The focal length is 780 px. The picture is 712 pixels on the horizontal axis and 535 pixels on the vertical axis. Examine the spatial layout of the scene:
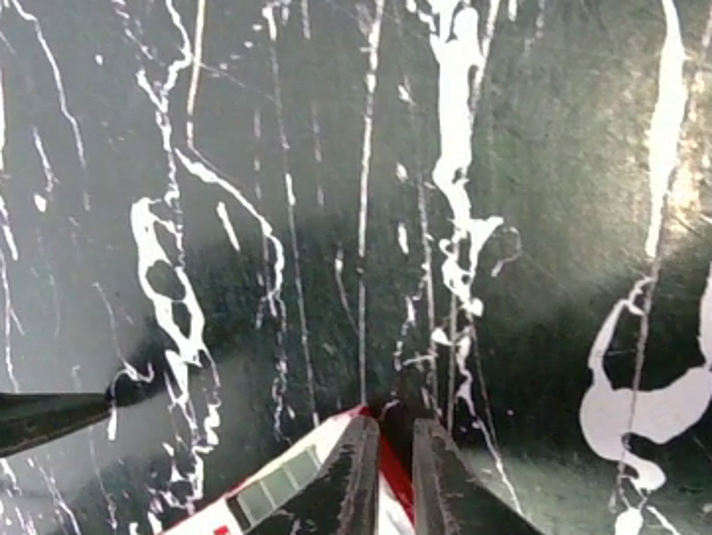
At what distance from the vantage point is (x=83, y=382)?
0.260 m

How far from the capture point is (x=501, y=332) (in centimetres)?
13.3

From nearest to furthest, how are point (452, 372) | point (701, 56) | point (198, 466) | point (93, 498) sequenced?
1. point (701, 56)
2. point (452, 372)
3. point (198, 466)
4. point (93, 498)

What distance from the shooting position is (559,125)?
11.5 centimetres

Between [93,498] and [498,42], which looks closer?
[498,42]

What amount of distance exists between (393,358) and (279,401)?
4.3 cm

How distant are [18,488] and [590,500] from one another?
290mm

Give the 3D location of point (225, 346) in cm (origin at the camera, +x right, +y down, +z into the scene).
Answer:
(-3.2, 2.0, 19.4)

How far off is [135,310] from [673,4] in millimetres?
165

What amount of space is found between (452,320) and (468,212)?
0.021 m

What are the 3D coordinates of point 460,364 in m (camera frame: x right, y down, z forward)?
(0.019, 0.018, 0.142)

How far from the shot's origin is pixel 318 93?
0.148m

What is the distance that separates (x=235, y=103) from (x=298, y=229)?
0.095ft

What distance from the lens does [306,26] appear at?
0.476 feet

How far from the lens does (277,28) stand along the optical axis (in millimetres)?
151

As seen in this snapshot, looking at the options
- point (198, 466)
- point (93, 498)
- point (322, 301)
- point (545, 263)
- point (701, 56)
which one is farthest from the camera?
point (93, 498)

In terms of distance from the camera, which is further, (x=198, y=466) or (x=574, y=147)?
(x=198, y=466)

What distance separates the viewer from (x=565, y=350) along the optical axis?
125 millimetres

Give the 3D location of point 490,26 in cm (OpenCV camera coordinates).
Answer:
(2.0, -3.6, 11.9)

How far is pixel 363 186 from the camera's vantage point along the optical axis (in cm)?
14.6

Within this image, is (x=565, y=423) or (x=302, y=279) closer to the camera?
(x=565, y=423)

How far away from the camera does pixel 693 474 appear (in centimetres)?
11.4

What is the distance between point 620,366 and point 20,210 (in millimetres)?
202
